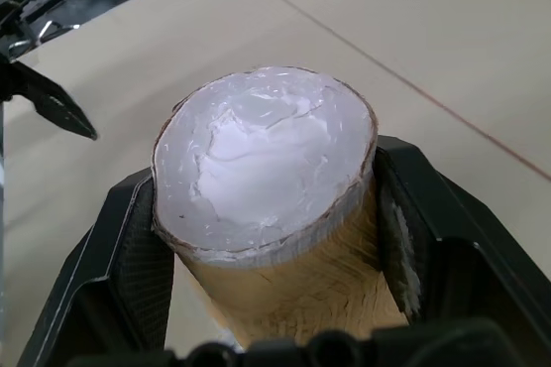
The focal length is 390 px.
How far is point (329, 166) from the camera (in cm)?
7.5
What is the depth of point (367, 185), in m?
0.073
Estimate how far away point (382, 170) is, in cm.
7.8
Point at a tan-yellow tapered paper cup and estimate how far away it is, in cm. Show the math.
Position in the image: (264, 155)
Endpoints: (155, 223), (374, 194)
Apparent size = √((374 − 155)² + (223 − 194)²) = 221 px
Real size ≈ 4.4 cm
Distance from the camera = focal length × real size ÷ apparent size = 390 × 4.4 ÷ 221 = 7.8 cm
